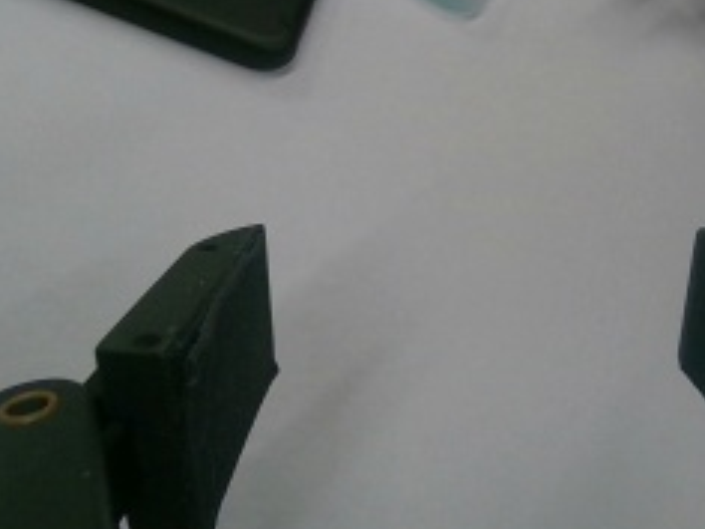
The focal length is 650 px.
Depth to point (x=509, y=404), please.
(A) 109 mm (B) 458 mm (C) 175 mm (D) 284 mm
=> C
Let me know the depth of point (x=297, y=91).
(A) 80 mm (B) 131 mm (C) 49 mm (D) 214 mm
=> D
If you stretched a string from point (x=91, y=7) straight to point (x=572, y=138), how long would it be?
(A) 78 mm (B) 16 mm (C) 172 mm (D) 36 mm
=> C
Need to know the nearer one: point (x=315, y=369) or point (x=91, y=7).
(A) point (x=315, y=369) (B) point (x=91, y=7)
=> A
